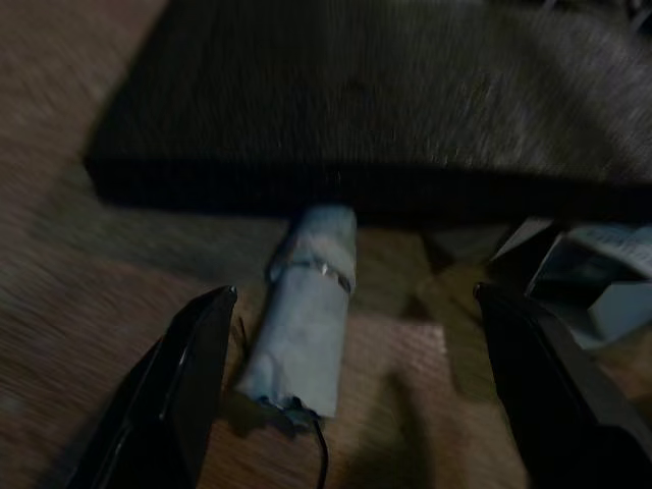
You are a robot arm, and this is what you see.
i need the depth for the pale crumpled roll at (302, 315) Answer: 10.8 cm, roughly.
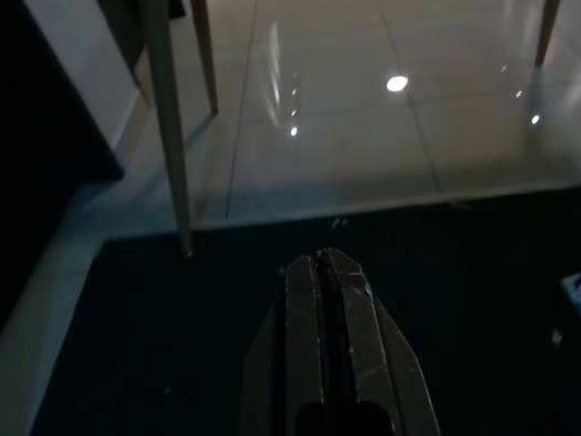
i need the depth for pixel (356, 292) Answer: 8.4 cm, roughly.
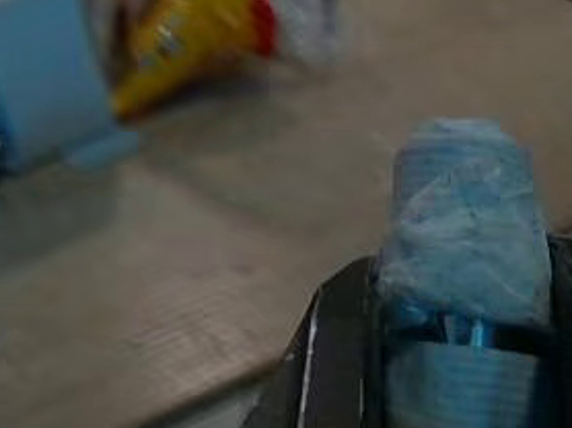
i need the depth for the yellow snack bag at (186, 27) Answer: 36.7 cm, roughly.
